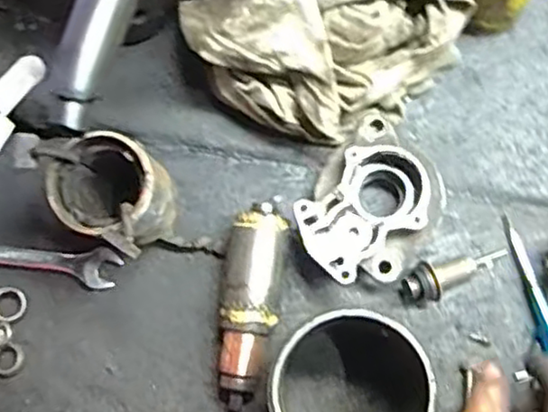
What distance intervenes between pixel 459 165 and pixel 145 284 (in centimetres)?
29.5

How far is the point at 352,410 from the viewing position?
0.561 m

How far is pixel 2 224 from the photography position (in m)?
0.613

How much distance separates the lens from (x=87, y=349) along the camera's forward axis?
22.84 inches

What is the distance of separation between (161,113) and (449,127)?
260 millimetres

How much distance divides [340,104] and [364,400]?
245mm

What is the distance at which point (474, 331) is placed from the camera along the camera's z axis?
56.8 centimetres

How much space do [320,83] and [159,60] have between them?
0.175 meters

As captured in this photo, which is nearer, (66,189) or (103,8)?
(103,8)

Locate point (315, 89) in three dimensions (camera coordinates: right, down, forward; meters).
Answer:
(0.033, -0.091, 0.533)

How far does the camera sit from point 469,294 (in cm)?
57.5

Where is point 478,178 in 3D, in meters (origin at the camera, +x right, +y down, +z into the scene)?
(0.181, -0.024, 0.599)

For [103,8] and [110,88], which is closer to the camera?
[103,8]

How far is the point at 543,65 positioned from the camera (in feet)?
2.044

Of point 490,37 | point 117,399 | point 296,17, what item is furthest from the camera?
point 490,37

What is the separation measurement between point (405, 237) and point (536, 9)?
261mm

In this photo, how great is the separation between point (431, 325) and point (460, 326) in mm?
24

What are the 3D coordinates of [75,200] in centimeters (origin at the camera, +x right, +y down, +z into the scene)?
(-15.0, -0.4, 51.6)

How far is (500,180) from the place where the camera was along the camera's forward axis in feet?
1.953

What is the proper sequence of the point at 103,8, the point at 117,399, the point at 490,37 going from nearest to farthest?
1. the point at 103,8
2. the point at 117,399
3. the point at 490,37

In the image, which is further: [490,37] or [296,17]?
[490,37]

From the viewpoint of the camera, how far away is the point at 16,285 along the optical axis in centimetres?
59.2

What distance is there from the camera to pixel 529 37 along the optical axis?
0.627 metres
